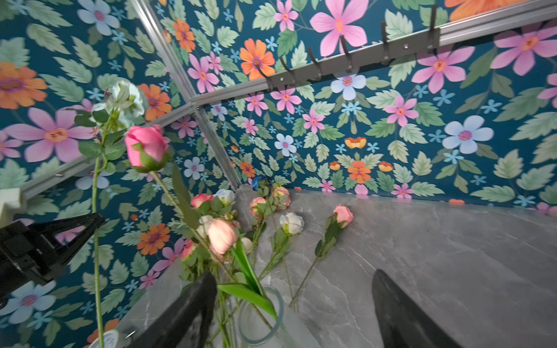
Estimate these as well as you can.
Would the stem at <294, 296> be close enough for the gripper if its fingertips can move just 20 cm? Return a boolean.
false

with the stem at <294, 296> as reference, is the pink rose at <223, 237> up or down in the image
up

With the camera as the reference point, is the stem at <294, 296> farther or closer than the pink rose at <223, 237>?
farther

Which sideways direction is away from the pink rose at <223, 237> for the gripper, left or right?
right

